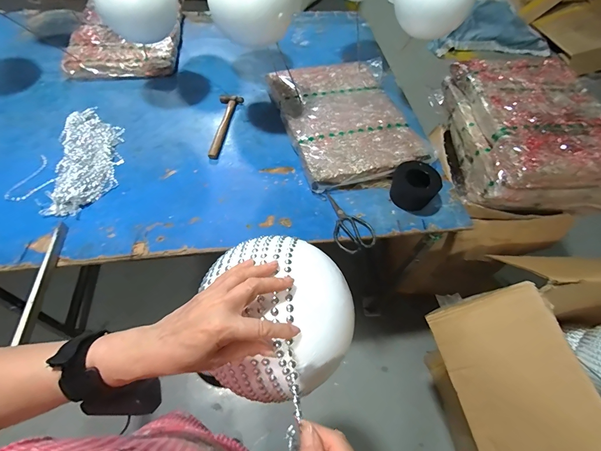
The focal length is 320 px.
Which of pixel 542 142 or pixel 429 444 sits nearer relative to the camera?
pixel 542 142

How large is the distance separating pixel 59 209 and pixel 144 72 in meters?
0.600

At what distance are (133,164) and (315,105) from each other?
559mm

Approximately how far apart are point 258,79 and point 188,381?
1.163 meters

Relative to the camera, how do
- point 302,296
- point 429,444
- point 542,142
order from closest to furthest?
point 302,296, point 542,142, point 429,444

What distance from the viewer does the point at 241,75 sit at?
115.4 centimetres

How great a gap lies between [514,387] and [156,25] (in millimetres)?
1252

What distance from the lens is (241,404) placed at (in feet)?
3.938

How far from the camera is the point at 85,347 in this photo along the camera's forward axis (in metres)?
0.285

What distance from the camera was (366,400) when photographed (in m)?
1.263

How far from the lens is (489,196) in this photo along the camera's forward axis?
0.849 metres

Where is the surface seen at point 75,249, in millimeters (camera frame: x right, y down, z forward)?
(-512, 54, 726)

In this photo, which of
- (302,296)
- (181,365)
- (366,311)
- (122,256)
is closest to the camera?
(181,365)

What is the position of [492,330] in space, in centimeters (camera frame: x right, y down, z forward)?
(44.7, 24.5, 74.4)

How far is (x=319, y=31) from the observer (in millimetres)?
1432

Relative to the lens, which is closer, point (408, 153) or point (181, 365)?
point (181, 365)

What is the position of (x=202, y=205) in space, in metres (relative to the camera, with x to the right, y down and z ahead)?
(-0.250, -0.050, 0.813)

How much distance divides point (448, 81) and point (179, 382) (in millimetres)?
1491

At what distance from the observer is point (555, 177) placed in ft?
2.611

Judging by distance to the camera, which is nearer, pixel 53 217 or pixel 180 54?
pixel 53 217

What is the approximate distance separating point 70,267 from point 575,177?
48.14 inches

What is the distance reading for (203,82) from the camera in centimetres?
113.2

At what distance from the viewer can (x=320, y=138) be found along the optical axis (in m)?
0.906
